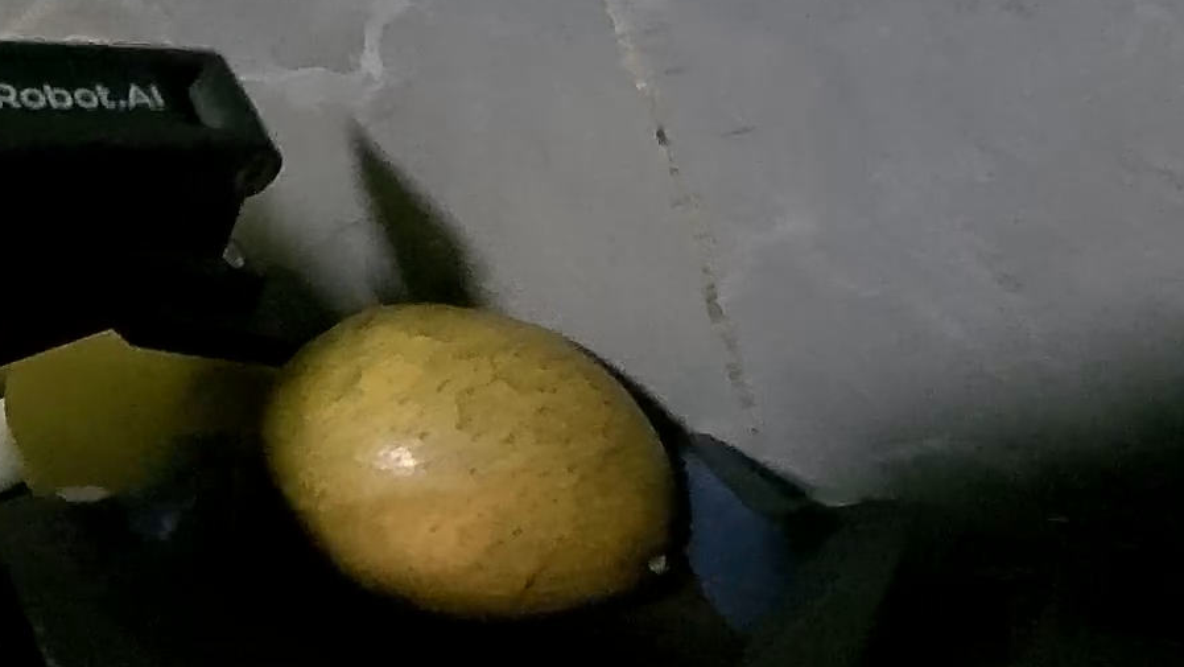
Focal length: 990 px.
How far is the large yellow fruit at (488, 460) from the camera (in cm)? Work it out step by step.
Actual size ≈ 5.1 cm
Endpoints: (269, 460), (667, 460)
Apparent size = 667 - 269 = 398 px
Distance from the camera = focal length × actual size / apparent size = 990 × 5.1 / 398 = 12.7 cm
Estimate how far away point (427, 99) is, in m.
0.119
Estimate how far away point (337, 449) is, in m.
0.117
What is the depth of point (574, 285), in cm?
12.8
